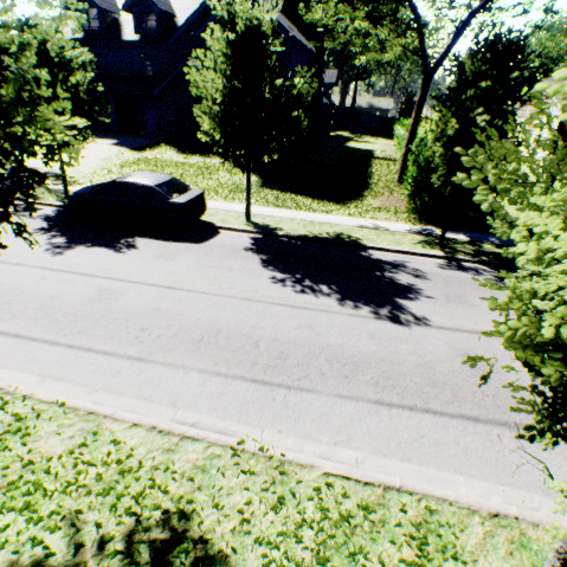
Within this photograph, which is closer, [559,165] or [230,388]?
[559,165]

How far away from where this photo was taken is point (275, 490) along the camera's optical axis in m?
4.45

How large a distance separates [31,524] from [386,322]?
6.76 m

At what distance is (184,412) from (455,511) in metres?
3.77

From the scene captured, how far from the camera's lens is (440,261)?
1204cm

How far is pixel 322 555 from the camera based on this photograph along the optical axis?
12.5ft

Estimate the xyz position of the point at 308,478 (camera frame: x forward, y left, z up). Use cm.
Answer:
(467, -31, -239)

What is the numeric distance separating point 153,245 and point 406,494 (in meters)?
9.85

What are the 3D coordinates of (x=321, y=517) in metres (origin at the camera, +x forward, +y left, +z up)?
(4.18, -0.42, -2.57)

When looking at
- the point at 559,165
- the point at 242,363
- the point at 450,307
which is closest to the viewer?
the point at 559,165

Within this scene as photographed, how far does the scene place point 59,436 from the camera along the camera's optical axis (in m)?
5.04

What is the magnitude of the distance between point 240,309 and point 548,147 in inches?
265

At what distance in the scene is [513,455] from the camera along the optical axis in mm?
5289

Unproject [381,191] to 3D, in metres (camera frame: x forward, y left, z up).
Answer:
(19.44, -5.08, 4.76)

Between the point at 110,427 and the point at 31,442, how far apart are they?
3.08 ft

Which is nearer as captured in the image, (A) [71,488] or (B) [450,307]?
(A) [71,488]

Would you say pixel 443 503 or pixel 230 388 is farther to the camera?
pixel 230 388

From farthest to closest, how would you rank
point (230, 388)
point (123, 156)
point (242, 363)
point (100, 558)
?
point (123, 156)
point (242, 363)
point (230, 388)
point (100, 558)

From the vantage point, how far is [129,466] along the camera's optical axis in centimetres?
469

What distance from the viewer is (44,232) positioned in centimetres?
1231

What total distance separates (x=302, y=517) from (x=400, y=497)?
1.21m

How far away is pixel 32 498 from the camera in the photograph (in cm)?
422

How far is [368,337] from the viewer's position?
775 centimetres
